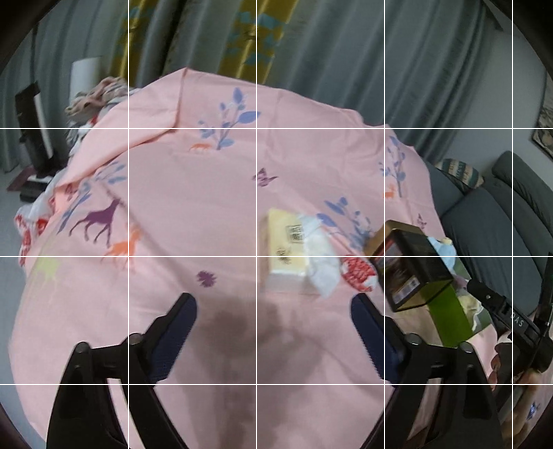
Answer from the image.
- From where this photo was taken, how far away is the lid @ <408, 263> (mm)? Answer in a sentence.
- The camera is 301 mm from the lid @ <408, 263>.
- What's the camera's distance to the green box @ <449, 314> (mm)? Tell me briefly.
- 290 mm from the camera.
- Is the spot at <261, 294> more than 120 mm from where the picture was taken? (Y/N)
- Y.
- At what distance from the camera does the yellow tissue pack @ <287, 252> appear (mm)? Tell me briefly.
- Roughly 270 mm.
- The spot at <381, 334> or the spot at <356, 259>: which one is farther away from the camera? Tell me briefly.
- Probably the spot at <356, 259>.
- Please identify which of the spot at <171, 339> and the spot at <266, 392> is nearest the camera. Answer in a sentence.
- The closer one is the spot at <171, 339>.
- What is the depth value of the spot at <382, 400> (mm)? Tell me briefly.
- 194 mm or so.
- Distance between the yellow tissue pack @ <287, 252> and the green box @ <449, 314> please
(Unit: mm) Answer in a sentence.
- They're about 352 mm apart.
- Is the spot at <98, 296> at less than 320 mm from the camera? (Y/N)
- Y.
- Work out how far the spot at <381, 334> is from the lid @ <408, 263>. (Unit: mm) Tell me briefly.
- Roughly 285 mm.
